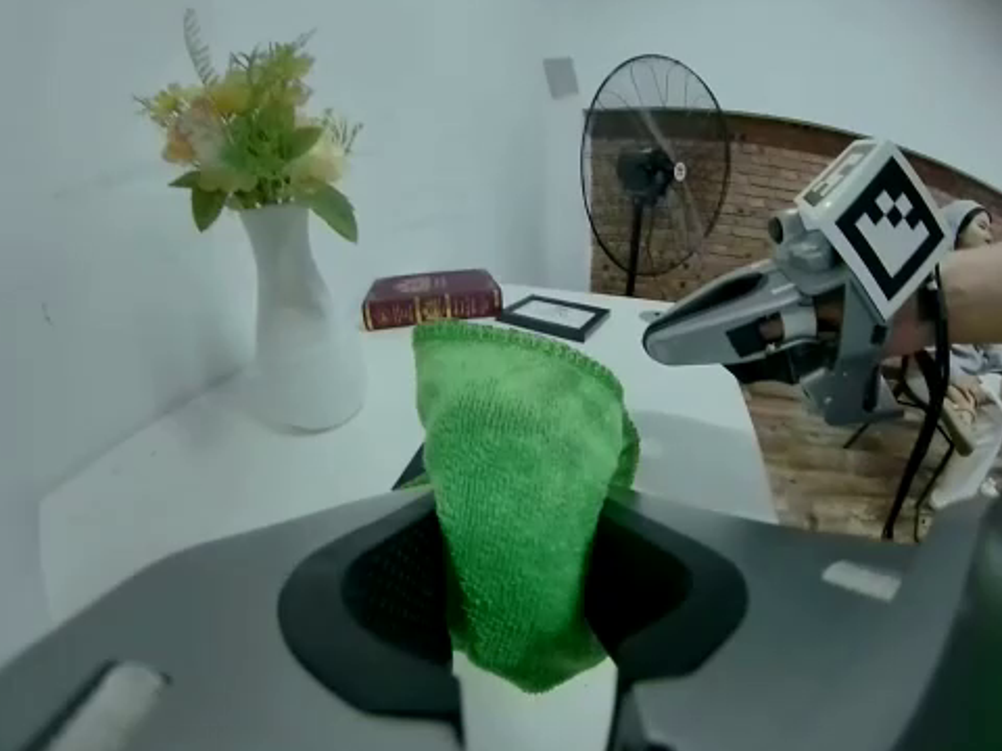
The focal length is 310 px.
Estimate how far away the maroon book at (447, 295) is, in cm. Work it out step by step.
Actual size ~ 21.3 cm
Edges: (364, 305), (498, 290)
Size in the image = sqrt((498 - 364)**2 + (305 - 290)**2) = 135 px
Distance = focal length * actual size / size in the image = 310 * 21.3 / 135 = 48.9 cm
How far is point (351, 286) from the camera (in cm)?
53.3
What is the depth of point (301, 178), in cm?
18.4
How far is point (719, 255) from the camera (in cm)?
160.0
